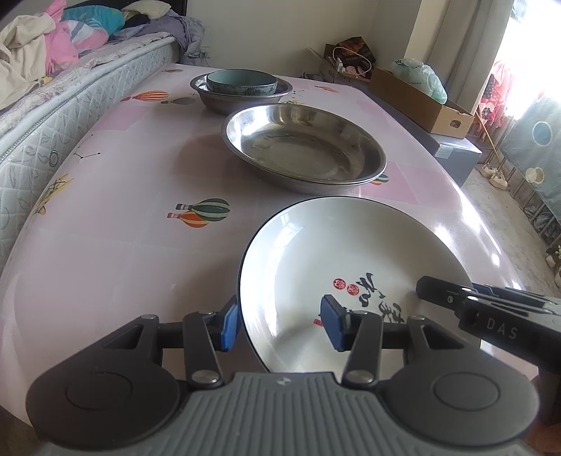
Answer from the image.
### Can you tell if pixel (x=144, y=241) is more than 40 cm away from the camera? Format: JSON
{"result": false}

### How far does pixel (x=458, y=290) lie from the point of view of this shot? Report lengths in cm. Format: JSON
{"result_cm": 14.8}

### Can you tell how far pixel (x=352, y=149) is from the camera? Report lengths in cm. Format: JSON
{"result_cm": 33.3}

### Quick one: depth of pixel (x=355, y=343)? Report lengths in cm. Format: JSON
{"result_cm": 7.7}

